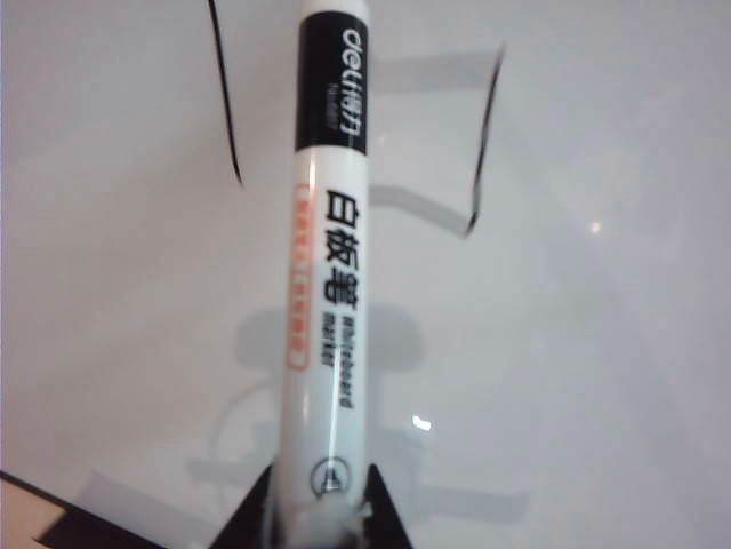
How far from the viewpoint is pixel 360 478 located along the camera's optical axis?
0.085 m

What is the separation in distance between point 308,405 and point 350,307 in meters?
0.018

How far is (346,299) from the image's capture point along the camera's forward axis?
0.291ft

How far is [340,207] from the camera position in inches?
3.56

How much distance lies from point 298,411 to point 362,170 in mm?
43

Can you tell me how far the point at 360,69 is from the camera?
0.097m

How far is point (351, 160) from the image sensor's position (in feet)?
0.302

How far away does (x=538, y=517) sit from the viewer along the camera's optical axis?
0.945ft

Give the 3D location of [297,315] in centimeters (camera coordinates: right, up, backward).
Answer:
(-1.2, -0.7, -8.7)

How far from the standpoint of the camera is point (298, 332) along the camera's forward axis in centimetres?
8.6

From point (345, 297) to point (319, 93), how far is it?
0.037 metres

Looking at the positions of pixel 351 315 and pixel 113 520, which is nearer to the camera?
pixel 351 315

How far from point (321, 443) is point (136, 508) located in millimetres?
462

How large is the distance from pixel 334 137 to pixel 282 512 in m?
0.062

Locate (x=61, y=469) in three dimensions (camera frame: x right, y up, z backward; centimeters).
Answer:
(-28.7, -18.1, -48.1)

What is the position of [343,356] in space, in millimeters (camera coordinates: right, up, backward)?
(-5, -14, -87)

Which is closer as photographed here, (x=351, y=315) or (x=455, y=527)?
(x=351, y=315)

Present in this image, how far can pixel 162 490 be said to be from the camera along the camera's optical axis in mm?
428

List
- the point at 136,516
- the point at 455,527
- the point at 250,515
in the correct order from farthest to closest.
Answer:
the point at 136,516 → the point at 455,527 → the point at 250,515

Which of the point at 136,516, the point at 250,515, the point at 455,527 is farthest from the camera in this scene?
the point at 136,516

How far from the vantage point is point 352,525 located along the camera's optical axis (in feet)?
0.263

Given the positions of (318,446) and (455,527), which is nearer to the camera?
(318,446)
